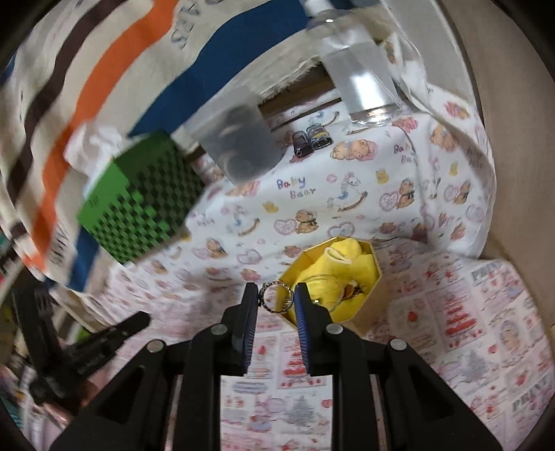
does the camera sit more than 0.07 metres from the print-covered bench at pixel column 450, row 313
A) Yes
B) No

A

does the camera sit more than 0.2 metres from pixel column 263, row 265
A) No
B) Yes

B

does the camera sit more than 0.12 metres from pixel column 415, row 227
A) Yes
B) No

A

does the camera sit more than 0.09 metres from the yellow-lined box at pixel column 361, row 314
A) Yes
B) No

A

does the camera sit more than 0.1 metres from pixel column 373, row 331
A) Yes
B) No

A

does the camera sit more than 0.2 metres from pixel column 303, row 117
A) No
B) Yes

B

